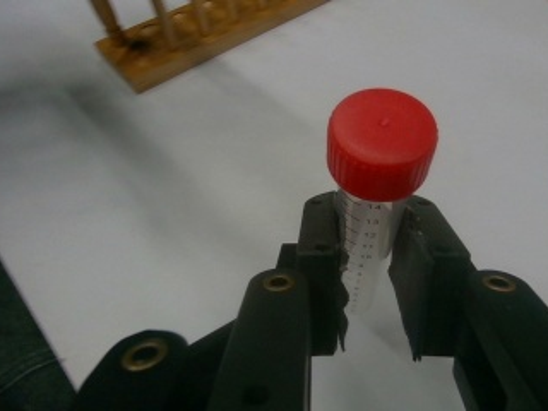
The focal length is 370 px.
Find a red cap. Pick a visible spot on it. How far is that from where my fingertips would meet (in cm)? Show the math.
Where the fingertips would meet: at (359, 233), depth ≈ 11.2 cm
Red cap: at (382, 124), depth ≈ 6.8 cm
Ahead = object depth - fingertip depth = 6.8 - 11.2 = -4.4 cm
Right of the fingertips ≈ 0.1 cm
Down from the fingertips ≈ -2.3 cm
Distance = √(ahead² + right² + down²) = √((-4.4)² + 0.1² + (-2.3)²) = 5.0 cm
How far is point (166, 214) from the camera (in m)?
0.233
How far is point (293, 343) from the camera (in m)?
0.057
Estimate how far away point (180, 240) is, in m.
0.222
